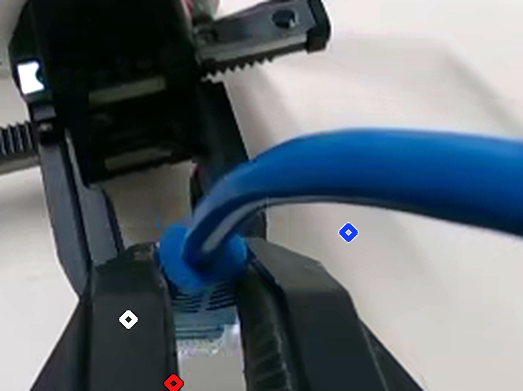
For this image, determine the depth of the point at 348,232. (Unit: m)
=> roughly 0.211 m
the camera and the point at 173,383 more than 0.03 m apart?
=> yep
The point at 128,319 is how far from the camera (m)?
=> roughly 0.073 m
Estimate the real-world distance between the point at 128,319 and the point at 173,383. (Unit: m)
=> roughly 0.008 m
